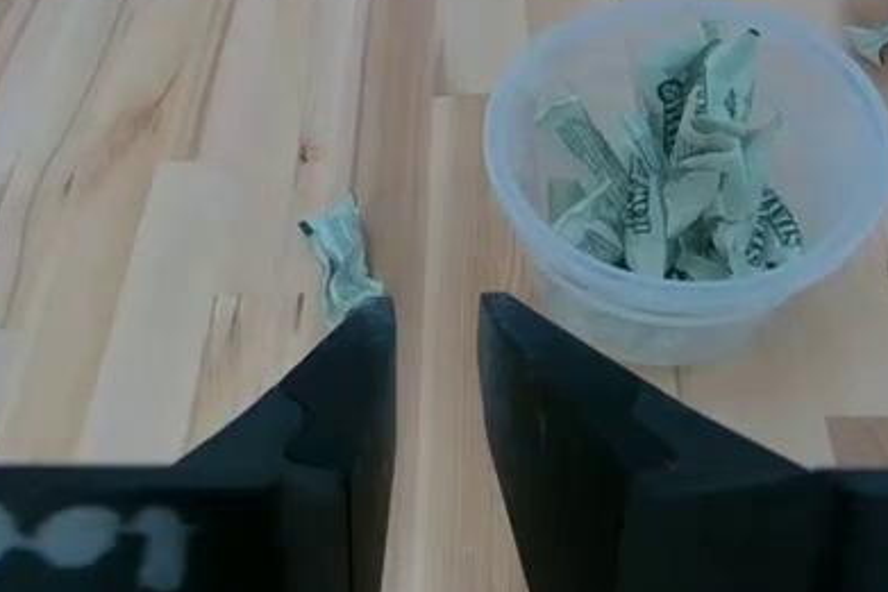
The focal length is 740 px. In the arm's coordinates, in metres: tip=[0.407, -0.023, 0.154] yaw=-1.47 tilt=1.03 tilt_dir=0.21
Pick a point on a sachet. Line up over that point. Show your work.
Sachet: pixel (344, 252)
Going straight down, the gripper lands at: (497, 563)
Error right in the image: about -0.048 m
Error up in the image: about 0.112 m
Image right, in the arm's axes = (cos(yaw), sin(yaw)) = (cos(-1.47), sin(-1.47)) = (0.101, -0.995)
Image up, in the arm's axes = (-sin(yaw), cos(yaw)) = (0.995, 0.101)
Move = error right * image right + error up * image up = -0.048 * (0.101, -0.995) + 0.112 * (0.995, 0.101) = (0.107, 0.059) m
New position = tip + move = (0.407, -0.023) + (0.107, 0.059) = (0.514, 0.036) m
Distance to move = sqrt(0.107^2 + 0.059^2) = 0.122 m
Lined up already (within 0.02 m)? 0.122 >= 0.02, so no
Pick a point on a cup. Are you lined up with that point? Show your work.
Cup: pixel (689, 171)
Going straight down, the gripper lands at: (497, 563)
Error right in the image: about 0.069 m
Error up in the image: about 0.087 m
Image right, in the arm's axes = (cos(yaw), sin(yaw)) = (cos(-1.47), sin(-1.47)) = (0.101, -0.995)
Image up, in the arm's axes = (-sin(yaw), cos(yaw)) = (0.995, 0.101)
Move = error right * image right + error up * image up = 0.069 * (0.101, -0.995) + 0.087 * (0.995, 0.101) = (0.094, -0.060) m
New position = tip + move = (0.407, -0.023) + (0.094, -0.060) = (0.501, -0.083) m
Distance to move = sqrt(0.094^2 + (-0.060)^2) = 0.112 m
Lined up (within 0.02 m)? 0.112 >= 0.02, so no
